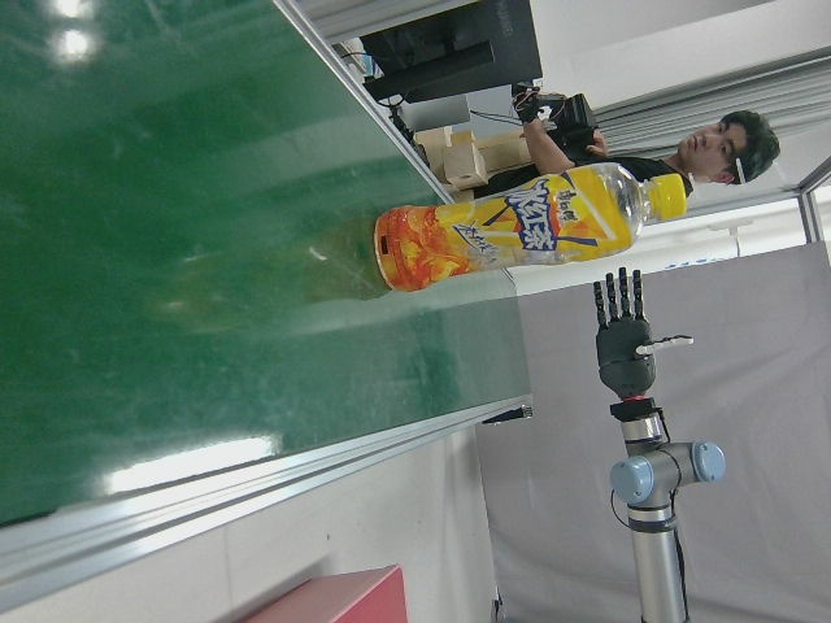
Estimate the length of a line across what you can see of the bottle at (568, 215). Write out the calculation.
Real span ≈ 21.8 cm
Endpoints: (377, 254), (685, 193)
Span in the image = √((685 − 377)² + (254 − 193)²) = 314 px
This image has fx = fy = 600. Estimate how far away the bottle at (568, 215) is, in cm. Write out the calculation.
Depth = focal length × real span / span in the image = 600 × 21.8 / 314 = 41.7 cm
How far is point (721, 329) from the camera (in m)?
1.469
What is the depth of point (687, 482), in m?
1.070
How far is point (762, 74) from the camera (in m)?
2.291
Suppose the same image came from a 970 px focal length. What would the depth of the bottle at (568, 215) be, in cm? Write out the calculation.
Depth = focal length × real span / span in the image = 970 × 21.8 / 314 = 67.3 cm
